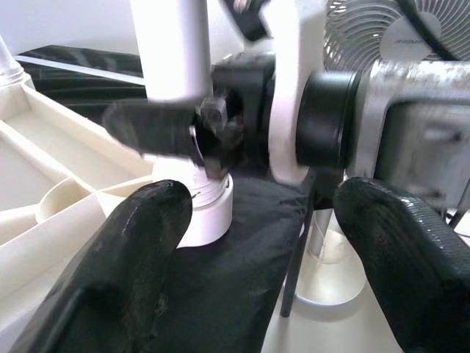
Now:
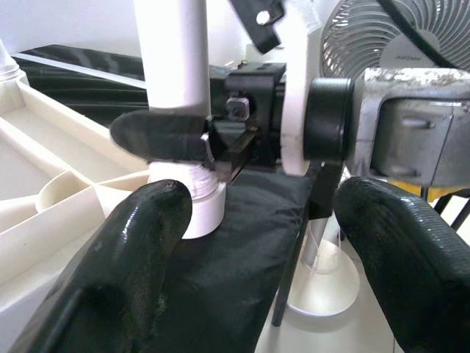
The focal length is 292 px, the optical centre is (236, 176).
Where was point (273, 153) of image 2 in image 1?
moved
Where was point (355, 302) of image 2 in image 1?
[362, 291]
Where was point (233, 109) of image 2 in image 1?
moved
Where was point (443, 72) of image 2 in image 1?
moved
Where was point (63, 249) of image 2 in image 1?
[68, 257]
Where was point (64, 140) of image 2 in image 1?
[66, 144]
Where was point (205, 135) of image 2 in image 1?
moved
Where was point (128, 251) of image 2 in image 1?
on the gripper
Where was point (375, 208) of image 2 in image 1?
on the gripper
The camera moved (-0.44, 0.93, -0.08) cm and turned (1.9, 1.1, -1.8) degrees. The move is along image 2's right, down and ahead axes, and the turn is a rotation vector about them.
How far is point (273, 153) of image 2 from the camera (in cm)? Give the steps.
Same point in image 1: it moved, so can't triangulate
Depth ≈ 15.2 cm
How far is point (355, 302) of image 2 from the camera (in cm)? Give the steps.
Same point in image 1: (362, 291)
Lens distortion: small
With the camera's turn undone = (362, 291) rotated by (-1.9, -1.1, 1.8) degrees = (353, 305)
Shift in y = 305 - 302 = 3 px, too small to triangulate
Depth ≈ 89.2 cm
